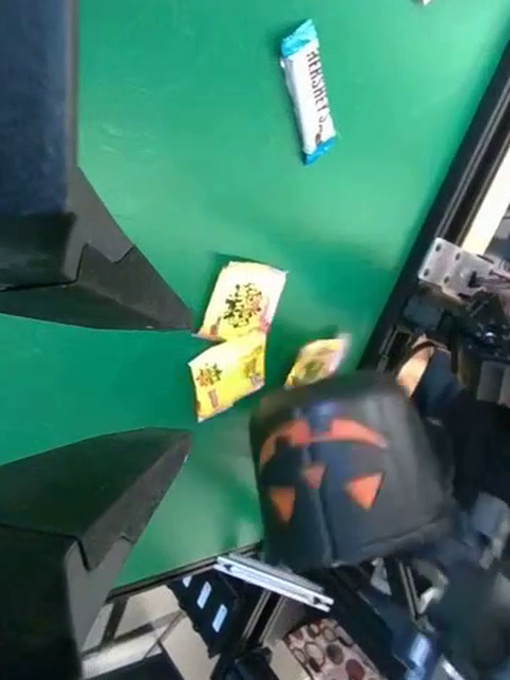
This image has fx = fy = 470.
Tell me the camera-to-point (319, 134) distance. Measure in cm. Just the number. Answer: 36.2
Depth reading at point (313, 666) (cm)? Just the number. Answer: 239.2
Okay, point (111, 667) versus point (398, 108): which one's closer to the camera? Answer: point (398, 108)
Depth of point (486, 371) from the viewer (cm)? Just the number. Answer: 45.3
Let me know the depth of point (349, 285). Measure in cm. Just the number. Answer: 48.7
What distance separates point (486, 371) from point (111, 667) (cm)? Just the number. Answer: 225.4
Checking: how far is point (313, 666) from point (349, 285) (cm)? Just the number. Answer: 259.7
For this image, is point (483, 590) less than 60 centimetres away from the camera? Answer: yep
